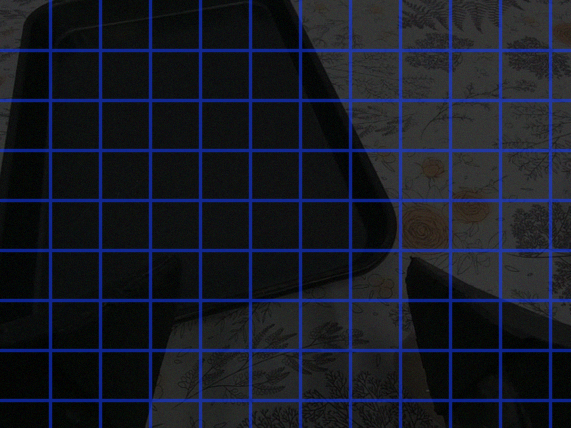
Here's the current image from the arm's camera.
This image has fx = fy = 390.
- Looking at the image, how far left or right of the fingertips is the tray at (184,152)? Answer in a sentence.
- Centering the tool tip on the tray at (184,152) calls for a sideways translation of 83 millimeters to the left.
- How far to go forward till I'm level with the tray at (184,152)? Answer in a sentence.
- The forward distance from the fingertips along the gripper's axis to the tray at (184,152) is 146 millimeters.
